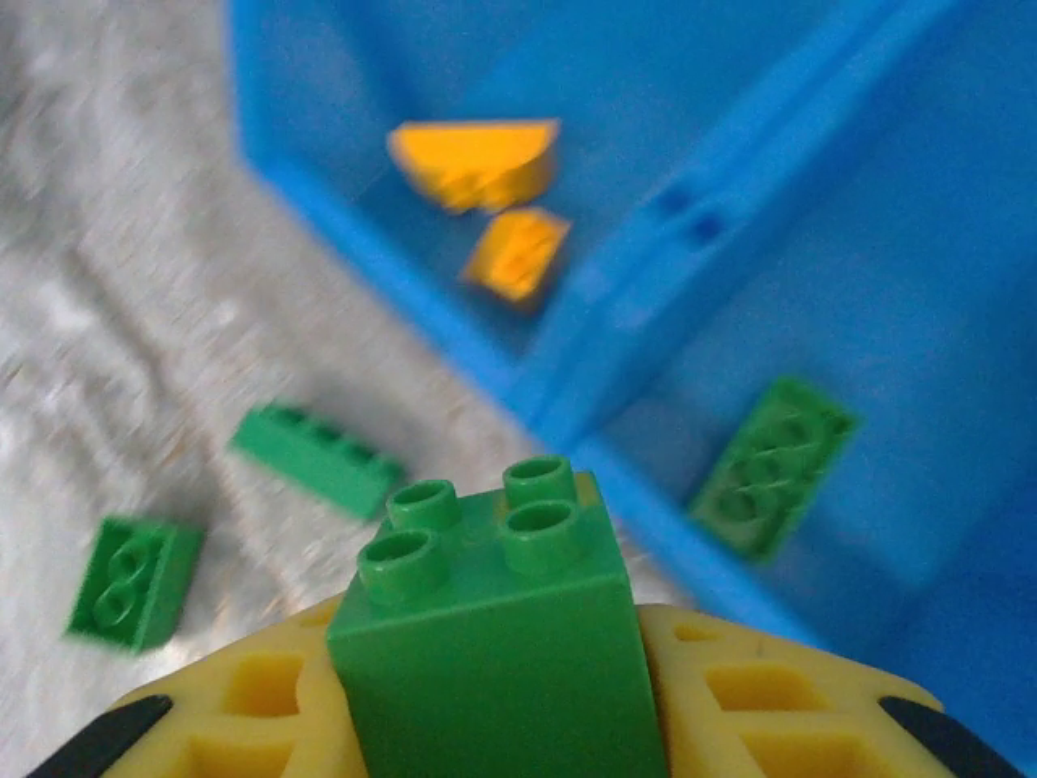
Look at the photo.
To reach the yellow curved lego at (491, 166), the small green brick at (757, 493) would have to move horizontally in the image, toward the left.
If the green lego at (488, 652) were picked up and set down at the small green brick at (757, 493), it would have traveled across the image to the right.
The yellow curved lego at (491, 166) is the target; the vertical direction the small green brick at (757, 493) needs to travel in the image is up.
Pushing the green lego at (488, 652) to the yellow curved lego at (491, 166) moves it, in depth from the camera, farther
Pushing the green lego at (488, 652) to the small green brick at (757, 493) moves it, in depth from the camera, farther
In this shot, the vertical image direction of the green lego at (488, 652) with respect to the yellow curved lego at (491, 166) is down.
